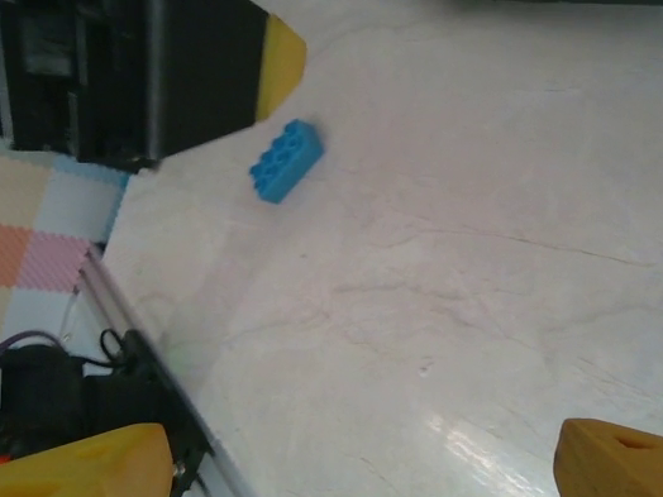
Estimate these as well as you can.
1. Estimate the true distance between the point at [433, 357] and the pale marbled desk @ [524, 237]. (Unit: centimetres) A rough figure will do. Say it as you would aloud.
Eight centimetres
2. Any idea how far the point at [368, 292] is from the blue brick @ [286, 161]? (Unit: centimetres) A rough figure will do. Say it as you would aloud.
Thirteen centimetres
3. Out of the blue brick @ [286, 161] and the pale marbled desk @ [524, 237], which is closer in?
The pale marbled desk
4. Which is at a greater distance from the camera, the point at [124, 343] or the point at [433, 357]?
The point at [124, 343]
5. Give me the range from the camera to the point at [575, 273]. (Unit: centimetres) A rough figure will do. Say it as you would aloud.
Twenty-three centimetres
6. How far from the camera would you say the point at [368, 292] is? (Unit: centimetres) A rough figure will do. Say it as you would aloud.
Thirty-two centimetres
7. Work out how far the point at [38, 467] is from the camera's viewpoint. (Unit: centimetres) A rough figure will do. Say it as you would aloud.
Seven centimetres
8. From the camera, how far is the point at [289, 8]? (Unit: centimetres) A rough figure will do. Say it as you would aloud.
Forty-six centimetres
